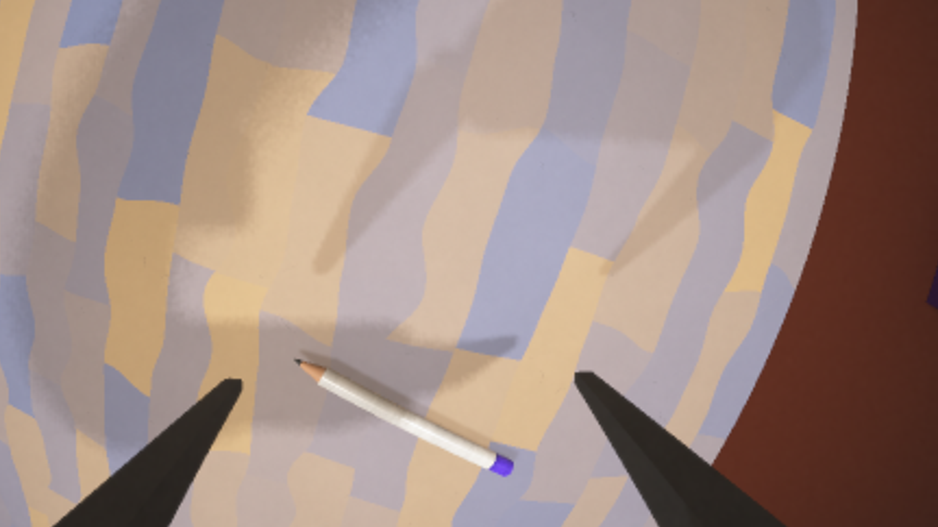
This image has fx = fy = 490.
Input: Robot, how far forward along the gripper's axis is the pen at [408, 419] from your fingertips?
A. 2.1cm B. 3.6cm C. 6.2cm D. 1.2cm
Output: B
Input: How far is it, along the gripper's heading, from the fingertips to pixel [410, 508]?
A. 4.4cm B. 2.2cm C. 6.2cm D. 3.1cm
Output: A
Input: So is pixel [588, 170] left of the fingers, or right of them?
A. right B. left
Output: A
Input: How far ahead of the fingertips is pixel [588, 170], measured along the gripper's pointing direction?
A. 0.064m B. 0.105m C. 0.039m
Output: C
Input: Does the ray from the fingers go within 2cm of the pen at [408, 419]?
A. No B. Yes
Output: A
